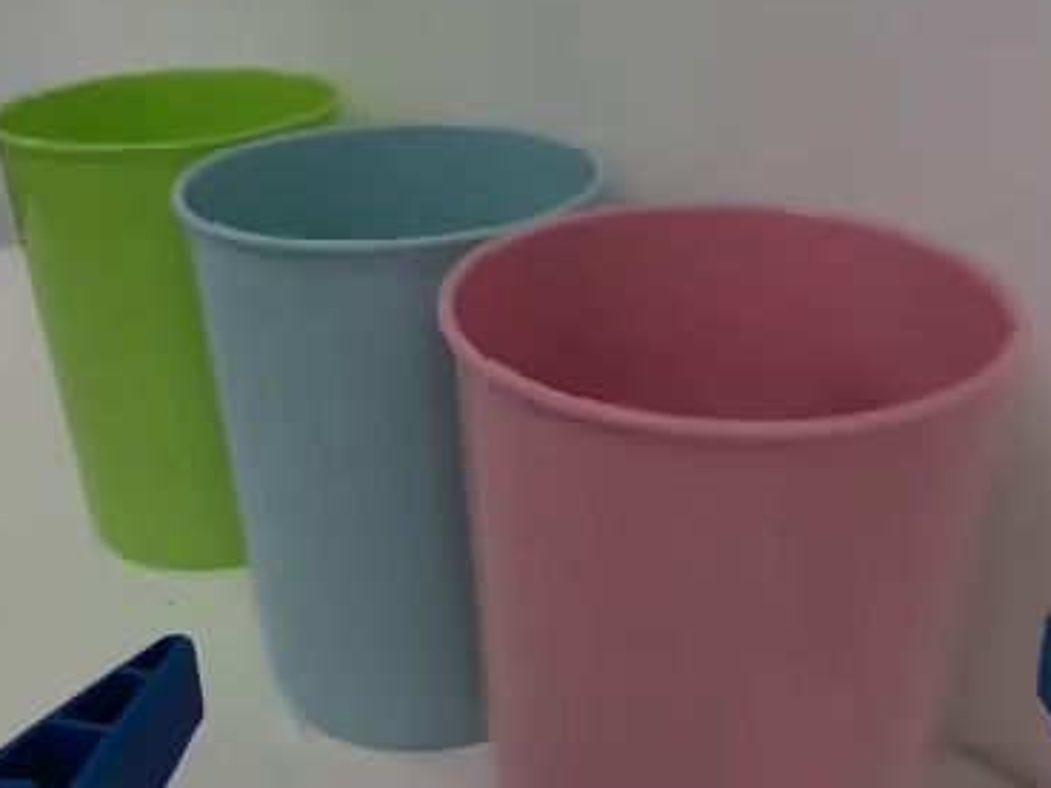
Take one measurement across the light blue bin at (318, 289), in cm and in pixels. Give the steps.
Actual size ≈ 24.9 cm
Opposite edges: (282, 689), (399, 127)
Apparent size = √((399 − 282)² + (689 − 127)²) = 574 px
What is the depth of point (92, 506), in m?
0.572
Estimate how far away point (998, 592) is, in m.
0.426
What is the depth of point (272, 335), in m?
0.381
